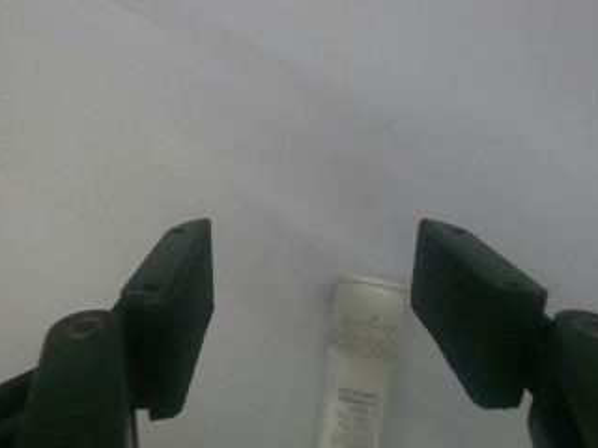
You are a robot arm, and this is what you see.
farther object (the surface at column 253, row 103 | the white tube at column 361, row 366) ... the surface at column 253, row 103
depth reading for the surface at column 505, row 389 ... 71 mm
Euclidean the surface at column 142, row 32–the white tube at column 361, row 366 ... 165 mm
